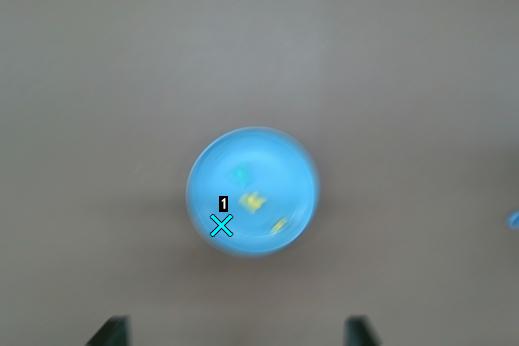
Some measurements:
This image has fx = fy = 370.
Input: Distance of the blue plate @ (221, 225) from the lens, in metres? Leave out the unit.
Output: 0.59
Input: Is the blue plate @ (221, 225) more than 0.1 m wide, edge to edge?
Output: Yes.
